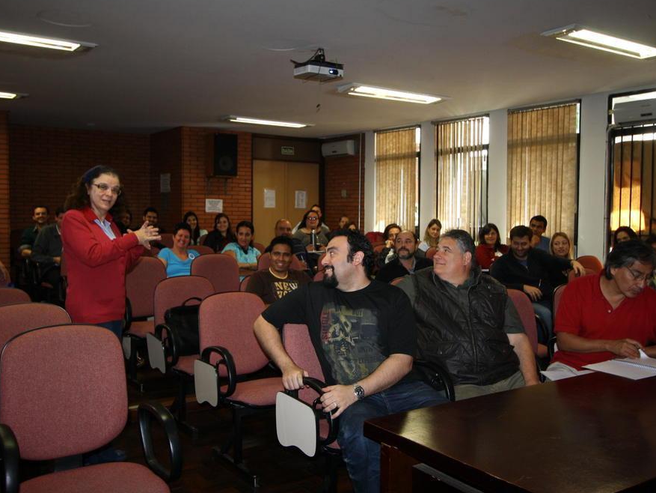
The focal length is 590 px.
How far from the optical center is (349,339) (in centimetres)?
267

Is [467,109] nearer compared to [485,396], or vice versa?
[485,396]

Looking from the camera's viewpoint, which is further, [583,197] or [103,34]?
[583,197]

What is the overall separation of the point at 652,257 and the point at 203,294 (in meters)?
3.01

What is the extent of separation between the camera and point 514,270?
5.45 m

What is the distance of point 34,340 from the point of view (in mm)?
2205

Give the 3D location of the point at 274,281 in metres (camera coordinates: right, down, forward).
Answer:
(-0.39, 0.26, 4.40)

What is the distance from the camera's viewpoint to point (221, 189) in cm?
1155

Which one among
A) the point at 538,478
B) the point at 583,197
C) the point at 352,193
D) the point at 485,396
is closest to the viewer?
the point at 538,478

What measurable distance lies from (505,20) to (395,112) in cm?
454

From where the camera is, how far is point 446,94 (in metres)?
8.02

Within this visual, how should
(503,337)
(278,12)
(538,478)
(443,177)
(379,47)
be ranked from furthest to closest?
(443,177)
(379,47)
(278,12)
(503,337)
(538,478)

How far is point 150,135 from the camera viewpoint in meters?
12.3

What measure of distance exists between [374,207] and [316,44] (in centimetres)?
631

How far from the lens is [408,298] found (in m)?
2.84

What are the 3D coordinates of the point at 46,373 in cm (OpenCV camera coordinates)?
(-104, 47, 220)

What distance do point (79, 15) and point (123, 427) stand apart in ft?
12.4

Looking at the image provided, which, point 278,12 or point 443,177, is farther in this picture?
point 443,177

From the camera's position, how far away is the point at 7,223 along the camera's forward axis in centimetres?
957

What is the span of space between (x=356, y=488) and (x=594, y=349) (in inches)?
55.2

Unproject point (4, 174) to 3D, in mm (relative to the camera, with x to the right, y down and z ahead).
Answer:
(-5161, -1141, 9500)

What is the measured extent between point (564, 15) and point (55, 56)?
16.1 ft

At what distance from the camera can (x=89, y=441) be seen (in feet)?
7.34
